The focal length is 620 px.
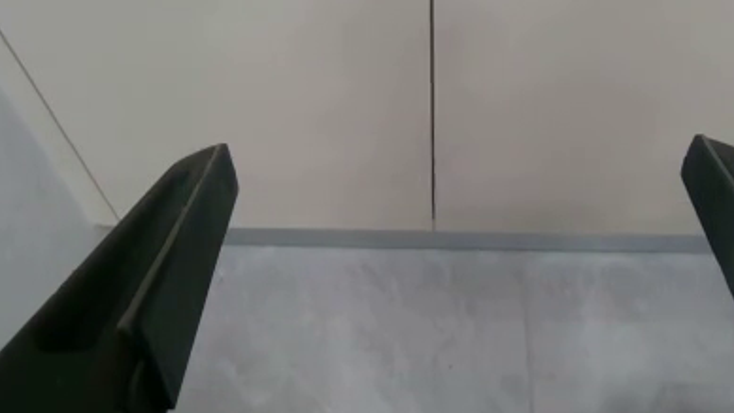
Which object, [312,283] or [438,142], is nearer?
[438,142]

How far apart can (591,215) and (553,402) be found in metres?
0.222

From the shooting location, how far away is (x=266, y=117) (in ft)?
2.062

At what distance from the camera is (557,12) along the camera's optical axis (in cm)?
50.7

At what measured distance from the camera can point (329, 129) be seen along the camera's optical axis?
636 mm

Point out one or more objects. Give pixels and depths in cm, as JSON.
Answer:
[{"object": "cabinet doors", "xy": [433, 31], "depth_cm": 53.4}]

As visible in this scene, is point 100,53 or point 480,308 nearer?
point 100,53

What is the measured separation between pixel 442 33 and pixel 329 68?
112mm

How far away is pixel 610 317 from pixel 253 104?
50.7cm

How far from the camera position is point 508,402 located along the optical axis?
0.705m

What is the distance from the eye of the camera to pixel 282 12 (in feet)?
1.750

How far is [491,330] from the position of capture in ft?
2.498

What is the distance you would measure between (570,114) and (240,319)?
475 mm

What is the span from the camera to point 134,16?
0.548 meters

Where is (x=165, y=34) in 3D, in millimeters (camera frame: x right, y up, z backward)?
(-181, 155, -561)

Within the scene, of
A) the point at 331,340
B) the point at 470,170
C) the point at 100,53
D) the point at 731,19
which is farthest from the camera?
the point at 331,340

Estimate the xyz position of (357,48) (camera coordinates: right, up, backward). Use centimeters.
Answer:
(-0.8, 14.4, -55.4)

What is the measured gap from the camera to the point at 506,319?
76.9 centimetres
